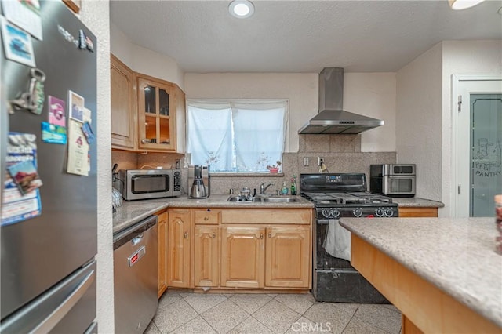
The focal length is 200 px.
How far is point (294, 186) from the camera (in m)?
2.584
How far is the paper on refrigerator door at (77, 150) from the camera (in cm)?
75.1
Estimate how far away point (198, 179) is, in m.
2.307
